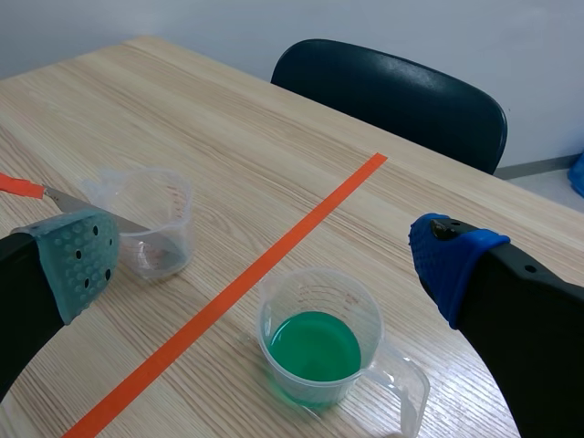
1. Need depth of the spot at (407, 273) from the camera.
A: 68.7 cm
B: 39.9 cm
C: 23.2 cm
B: 39.9 cm
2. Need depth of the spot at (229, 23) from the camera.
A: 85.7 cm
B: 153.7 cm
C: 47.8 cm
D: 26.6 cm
A: 85.7 cm
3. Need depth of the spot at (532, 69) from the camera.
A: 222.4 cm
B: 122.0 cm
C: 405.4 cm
B: 122.0 cm
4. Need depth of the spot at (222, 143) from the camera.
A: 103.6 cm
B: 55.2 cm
B: 55.2 cm
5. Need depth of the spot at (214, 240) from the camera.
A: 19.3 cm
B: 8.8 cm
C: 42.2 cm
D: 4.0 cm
C: 42.2 cm
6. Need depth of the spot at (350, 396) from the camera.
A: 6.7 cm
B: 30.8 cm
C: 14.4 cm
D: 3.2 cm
B: 30.8 cm
